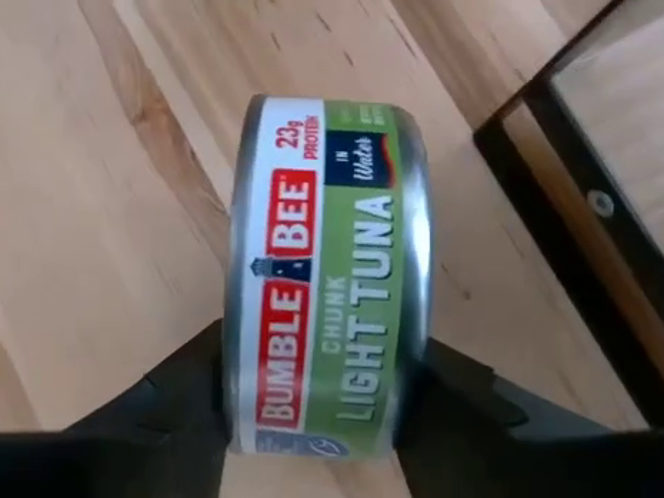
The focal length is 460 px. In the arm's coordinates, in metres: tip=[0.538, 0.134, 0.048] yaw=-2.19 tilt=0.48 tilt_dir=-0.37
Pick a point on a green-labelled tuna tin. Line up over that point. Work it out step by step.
Green-labelled tuna tin: at (330, 278)
Going straight down, the gripper lands at: (311, 336)
Error right in the image ≈ 0.004 m
Error up in the image ≈ 0.012 m
Image right, in the arm's axes = (cos(yaw), sin(yaw)) = (cos(-2.19), sin(-2.19)) = (-0.580, -0.814)
Image up, in the arm's axes = (-sin(yaw), cos(yaw)) = (0.814, -0.580)
Move = error right * image right + error up * image up = 0.004 * (-0.580, -0.814) + 0.012 * (0.814, -0.580) = (0.007, -0.010) m
Target = tip + move = (0.538, 0.134) + (0.007, -0.010) = (0.545, 0.124) m
Distance to move = sqrt(0.007^2 + (-0.010)^2) = 0.012 m
Lined up to begin with (within 0.02 m)? 0.012 < 0.02, so yes
